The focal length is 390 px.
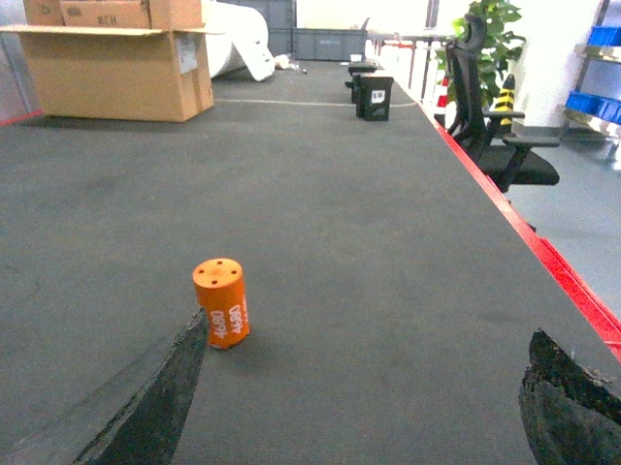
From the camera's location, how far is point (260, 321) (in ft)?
1.379

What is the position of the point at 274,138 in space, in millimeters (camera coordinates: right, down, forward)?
(-117, -277, 1043)

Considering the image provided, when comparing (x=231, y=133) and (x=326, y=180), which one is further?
(x=231, y=133)

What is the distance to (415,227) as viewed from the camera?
0.625 meters

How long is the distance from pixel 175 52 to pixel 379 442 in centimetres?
111.4

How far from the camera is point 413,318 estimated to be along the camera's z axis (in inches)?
16.91

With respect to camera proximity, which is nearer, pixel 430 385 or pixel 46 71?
pixel 430 385

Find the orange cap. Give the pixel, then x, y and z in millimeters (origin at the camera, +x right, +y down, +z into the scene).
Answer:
(221, 303), at (-87, 57, 354)

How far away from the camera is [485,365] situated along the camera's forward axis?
374mm

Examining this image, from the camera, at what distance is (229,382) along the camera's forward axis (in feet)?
1.154

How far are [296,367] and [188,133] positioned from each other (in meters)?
0.882

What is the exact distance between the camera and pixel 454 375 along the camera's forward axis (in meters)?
0.364

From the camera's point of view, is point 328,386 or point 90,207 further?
point 90,207

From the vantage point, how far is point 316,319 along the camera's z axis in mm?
424

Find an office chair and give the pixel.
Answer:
(495, 127)

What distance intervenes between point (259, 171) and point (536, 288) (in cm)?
56.2

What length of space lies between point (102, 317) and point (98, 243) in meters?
0.177

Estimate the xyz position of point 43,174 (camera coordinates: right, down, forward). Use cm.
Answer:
(-55.9, -13.6, 78.9)

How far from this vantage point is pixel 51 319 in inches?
16.43
